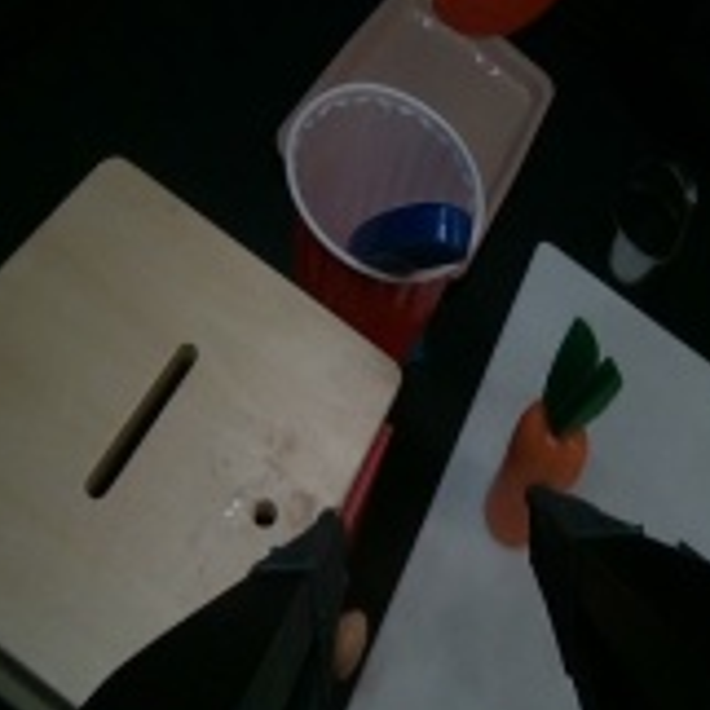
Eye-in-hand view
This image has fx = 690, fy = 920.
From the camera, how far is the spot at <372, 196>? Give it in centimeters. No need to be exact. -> 40 cm
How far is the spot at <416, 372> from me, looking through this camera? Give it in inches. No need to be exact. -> 17 in
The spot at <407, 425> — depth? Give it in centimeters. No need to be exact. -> 41 cm
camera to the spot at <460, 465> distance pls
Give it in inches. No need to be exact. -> 16 in
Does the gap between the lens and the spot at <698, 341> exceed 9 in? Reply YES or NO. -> YES
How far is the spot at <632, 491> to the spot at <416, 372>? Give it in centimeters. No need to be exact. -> 15 cm
